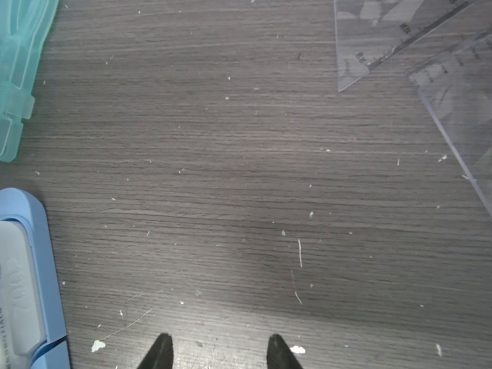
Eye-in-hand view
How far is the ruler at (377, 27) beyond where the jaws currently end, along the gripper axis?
That'd be 13.2 cm.
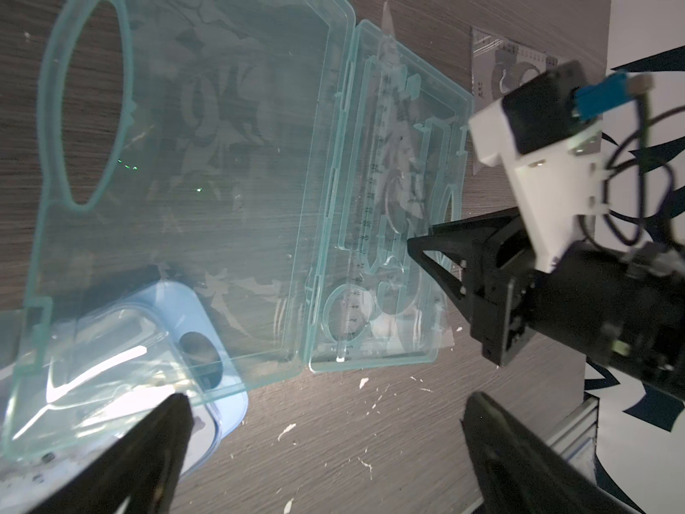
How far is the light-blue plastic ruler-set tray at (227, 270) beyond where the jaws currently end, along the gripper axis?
That'd be 10.3 cm.
